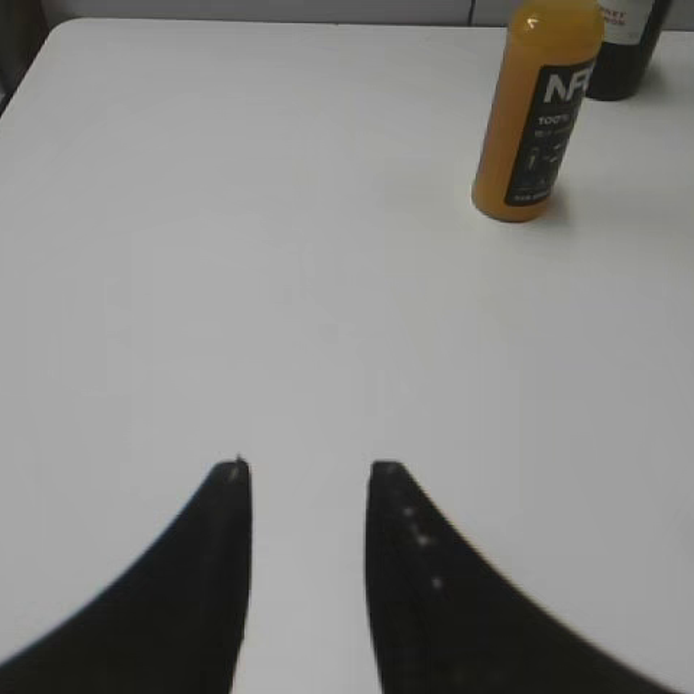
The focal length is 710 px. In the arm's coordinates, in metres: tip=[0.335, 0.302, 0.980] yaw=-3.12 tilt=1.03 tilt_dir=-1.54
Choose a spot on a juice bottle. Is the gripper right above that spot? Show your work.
Juice bottle: at (538, 109)
Spot straight below the gripper: below the image
Offset right in the image ~ 0.142 m
Offset up in the image ~ 0.327 m
Image right, in the arm's axes = (cos(yaw), sin(yaw)) = (cos(-3.12), sin(-3.12)) = (-1.000, -0.022)
Image up, in the arm's axes = (-sin(yaw), cos(yaw)) = (0.022, -1.000)
Move = offset right * image right + offset up * image up = 0.142 * (-1.000, -0.022) + 0.327 * (0.022, -1.000) = (-0.135, -0.330) m
Goal = tip + move = (0.335, 0.302) + (-0.135, -0.330) = (0.200, -0.028) m
Distance to move = sqrt((-0.135)**2 + (-0.330)**2) = 0.357 m
Lined up (within 0.02 m)? 0.357 >= 0.02, so no
